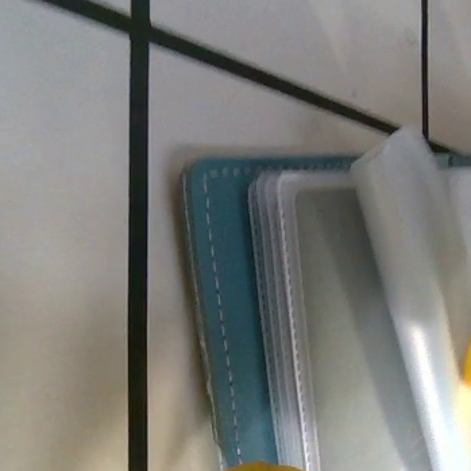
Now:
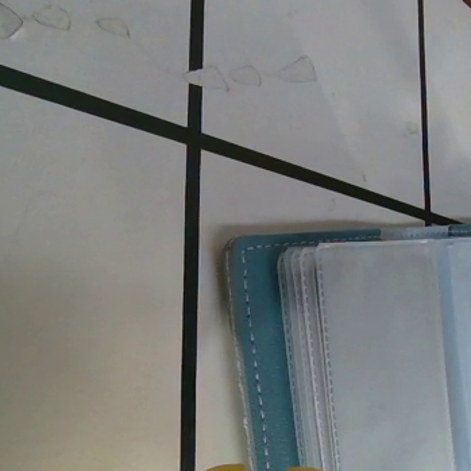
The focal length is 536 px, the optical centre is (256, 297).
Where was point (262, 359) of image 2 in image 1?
[229, 311]
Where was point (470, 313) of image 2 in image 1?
[469, 256]
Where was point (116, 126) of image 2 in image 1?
[30, 5]
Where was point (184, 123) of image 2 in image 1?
[126, 9]
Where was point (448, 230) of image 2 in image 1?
[448, 159]
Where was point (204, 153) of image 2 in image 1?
[153, 50]
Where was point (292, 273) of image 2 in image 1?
[265, 204]
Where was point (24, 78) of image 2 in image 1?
out of view
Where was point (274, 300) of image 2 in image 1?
[243, 238]
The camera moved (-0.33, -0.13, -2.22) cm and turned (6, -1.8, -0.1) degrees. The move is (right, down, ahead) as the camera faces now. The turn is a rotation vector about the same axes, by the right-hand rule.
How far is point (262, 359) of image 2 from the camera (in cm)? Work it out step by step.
Same point in image 1: (229, 311)
Lens distortion: small
With the camera's turn undone = (229, 311) rotated by (-6, 1.8, 0.1) degrees = (246, 367)
Shift in x = 246 - 262 = -16 px
Pixels from centre = 246 - 256 = -10 px
Depth = (focal length · move right - pixels from centre · move ahead) / shift = (536 · (-0.33) - (-10) · (-2.22)) / (-16) = (-176.88 - 22.2) / (-16) = -199.08 / (-16) = 12.4 cm
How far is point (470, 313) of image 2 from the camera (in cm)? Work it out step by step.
Same point in image 1: (469, 256)
Lens distortion: small
With the camera's turn undone = (469, 256) rotated by (-6, 1.8, 0.1) degrees = (488, 312)
Shift in x = 488 - 470 = 18 px
Pixels from centre = 488 - 256 = 232 px
Depth = (focal length · move right - pixels from centre · move ahead) / shift = (536 · (-0.33) - 232 · (-2.22)) / 18 = (-176.88 - (-515.04)) / 18 = 338.16 / 18 = 18.8 cm
